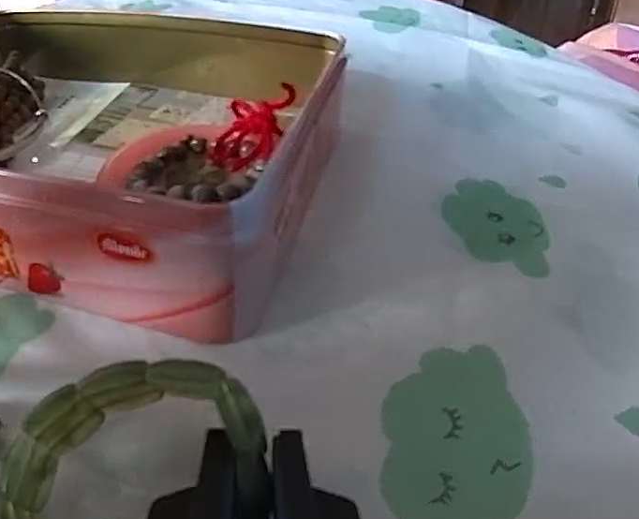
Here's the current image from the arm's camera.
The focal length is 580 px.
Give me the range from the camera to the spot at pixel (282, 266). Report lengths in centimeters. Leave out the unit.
18.3
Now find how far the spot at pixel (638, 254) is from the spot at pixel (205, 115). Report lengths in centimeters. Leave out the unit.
20.2
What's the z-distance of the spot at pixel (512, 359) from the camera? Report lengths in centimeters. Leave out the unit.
16.5
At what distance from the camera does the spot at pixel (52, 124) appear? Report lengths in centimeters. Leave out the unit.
24.8
